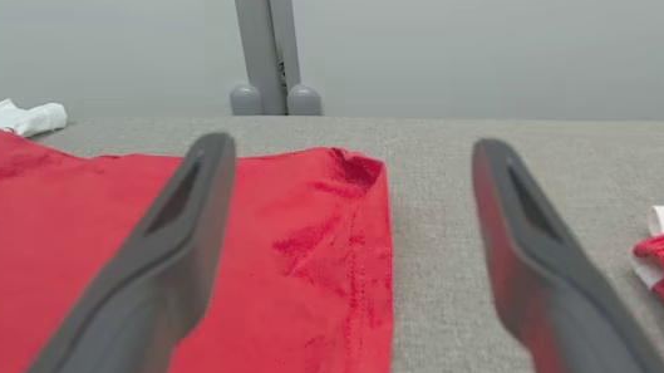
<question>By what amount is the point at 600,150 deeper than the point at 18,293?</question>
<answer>Relative to the camera, the point at 600,150 is deeper than the point at 18,293 by 7.8cm.</answer>
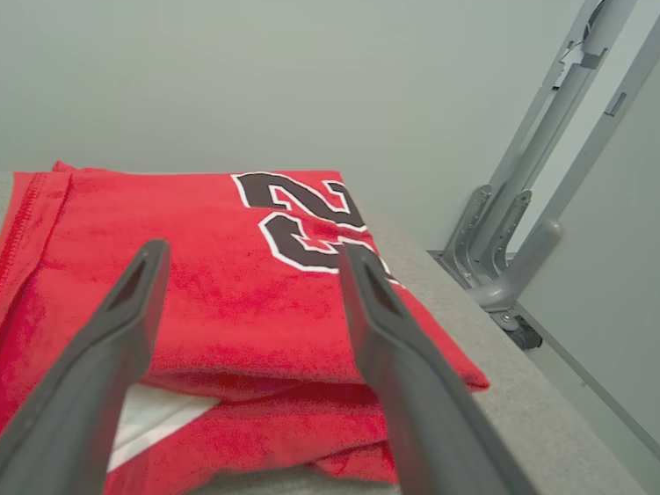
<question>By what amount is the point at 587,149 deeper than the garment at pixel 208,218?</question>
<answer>Relative to the camera, the point at 587,149 is deeper than the garment at pixel 208,218 by 52.7cm.</answer>
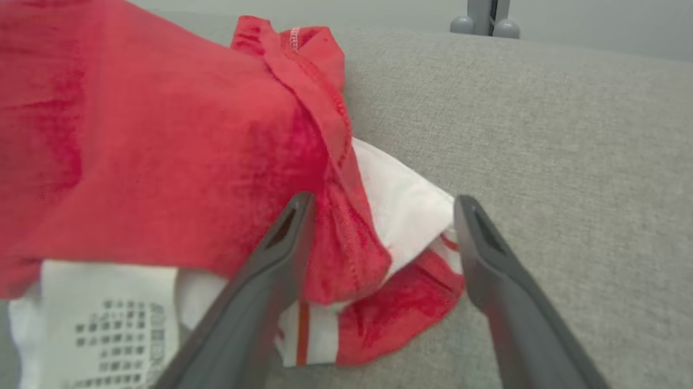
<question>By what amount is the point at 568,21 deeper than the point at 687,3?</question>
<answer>Relative to the camera, the point at 568,21 is deeper than the point at 687,3 by 9.2cm.</answer>
